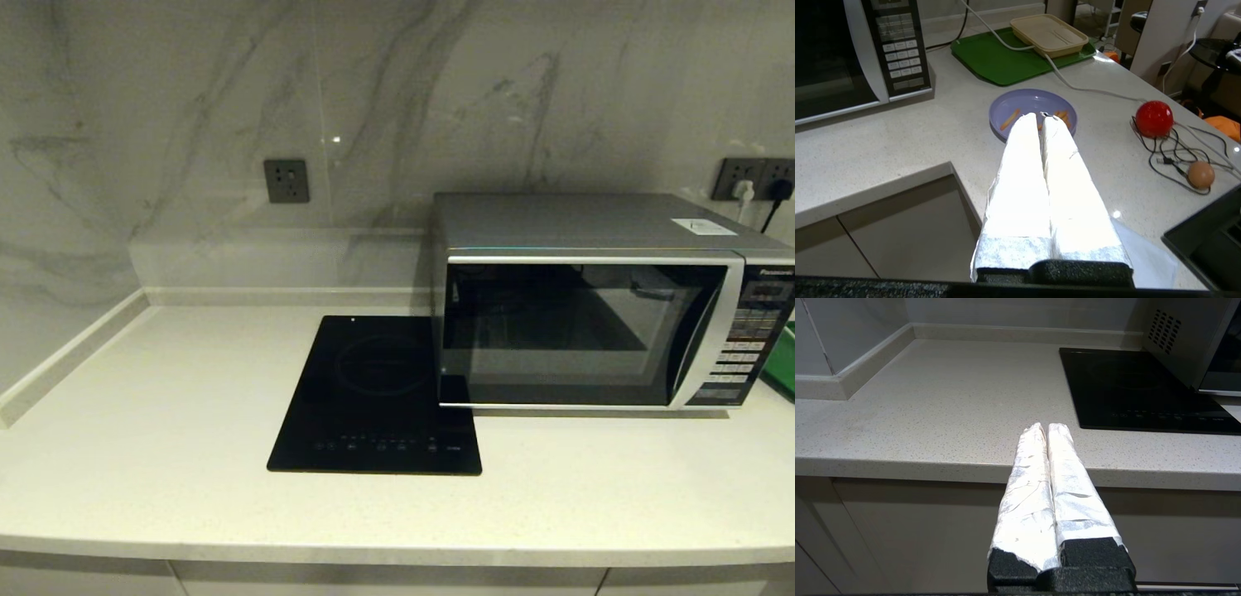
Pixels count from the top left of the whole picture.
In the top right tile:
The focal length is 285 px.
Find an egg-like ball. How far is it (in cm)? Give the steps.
Position in the image: (1201, 173)
Edges: (1196, 189), (1205, 162)
Apparent span = sqrt((1205 - 1196)^2 + (189 - 162)^2) = 28 px
Physical span ≈ 5.5 cm
Distance = focal length * physical span / apparent span = 285 * 5.5 / 28 = 56.0 cm
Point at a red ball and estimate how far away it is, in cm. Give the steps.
Position in the image: (1154, 118)
Edges: (1148, 101), (1159, 138)
Apparent span = sqrt((1159 - 1148)^2 + (138 - 101)^2) = 39 px
Physical span ≈ 8.7 cm
Distance = focal length * physical span / apparent span = 285 * 8.7 / 39 = 63.6 cm
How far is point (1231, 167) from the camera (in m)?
0.613
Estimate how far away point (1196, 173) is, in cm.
54.8
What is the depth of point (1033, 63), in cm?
87.2
